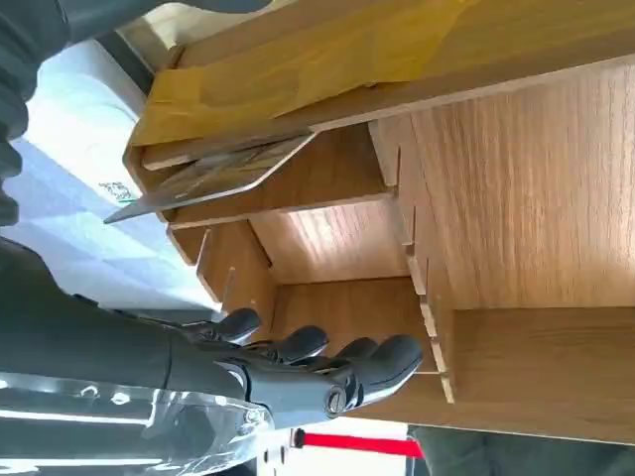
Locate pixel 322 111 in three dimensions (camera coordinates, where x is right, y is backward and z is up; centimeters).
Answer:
(0.2, -13.4, 3.9)

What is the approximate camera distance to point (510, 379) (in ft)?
0.685

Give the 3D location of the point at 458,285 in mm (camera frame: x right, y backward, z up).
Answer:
(73, -223, -24)

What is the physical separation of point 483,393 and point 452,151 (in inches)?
4.72

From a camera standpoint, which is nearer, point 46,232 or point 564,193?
point 564,193

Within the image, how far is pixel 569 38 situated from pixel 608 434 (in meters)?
0.162

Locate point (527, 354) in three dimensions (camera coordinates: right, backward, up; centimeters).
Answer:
(10.3, -21.1, -5.7)

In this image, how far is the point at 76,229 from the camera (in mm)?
2285

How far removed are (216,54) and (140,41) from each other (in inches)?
1.68

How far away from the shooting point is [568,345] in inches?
8.08

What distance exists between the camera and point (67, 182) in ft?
6.169

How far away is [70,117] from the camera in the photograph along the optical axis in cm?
20.6

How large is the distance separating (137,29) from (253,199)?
100 millimetres

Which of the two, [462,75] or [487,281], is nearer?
[462,75]

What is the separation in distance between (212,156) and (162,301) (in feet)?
10.729

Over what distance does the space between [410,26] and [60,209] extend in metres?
2.380

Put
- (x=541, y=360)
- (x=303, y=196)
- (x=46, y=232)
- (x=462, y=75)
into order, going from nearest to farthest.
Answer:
(x=462, y=75) → (x=303, y=196) → (x=541, y=360) → (x=46, y=232)

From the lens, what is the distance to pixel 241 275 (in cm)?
23.1

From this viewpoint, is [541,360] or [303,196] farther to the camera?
[541,360]

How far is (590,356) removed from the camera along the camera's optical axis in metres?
0.199

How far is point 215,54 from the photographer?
0.182 m

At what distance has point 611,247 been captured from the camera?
0.186 metres

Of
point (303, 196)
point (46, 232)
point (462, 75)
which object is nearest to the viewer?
point (462, 75)
